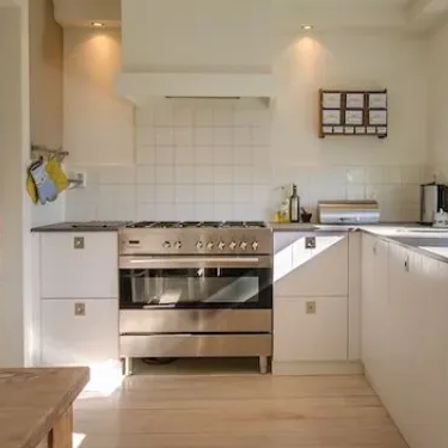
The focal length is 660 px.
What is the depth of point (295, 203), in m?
4.199
